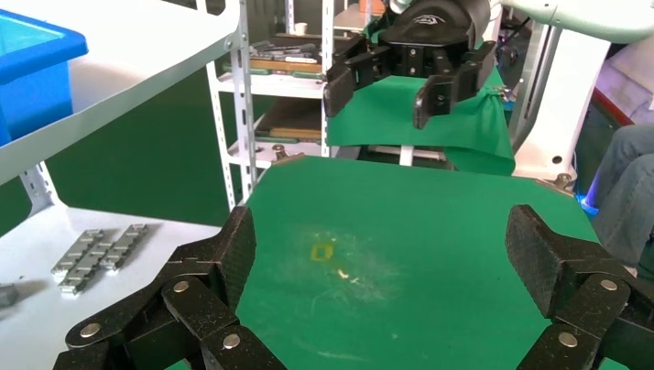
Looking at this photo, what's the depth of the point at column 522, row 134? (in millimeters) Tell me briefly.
I'd say 2162mm.
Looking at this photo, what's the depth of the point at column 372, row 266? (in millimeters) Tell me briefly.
I'd say 595mm.
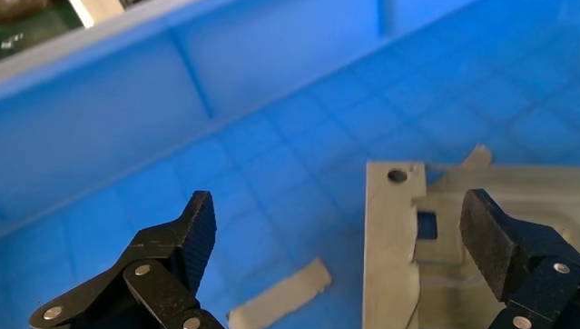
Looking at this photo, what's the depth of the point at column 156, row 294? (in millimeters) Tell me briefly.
I'd say 99mm.
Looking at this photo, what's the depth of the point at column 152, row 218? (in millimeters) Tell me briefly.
I'd say 279mm.
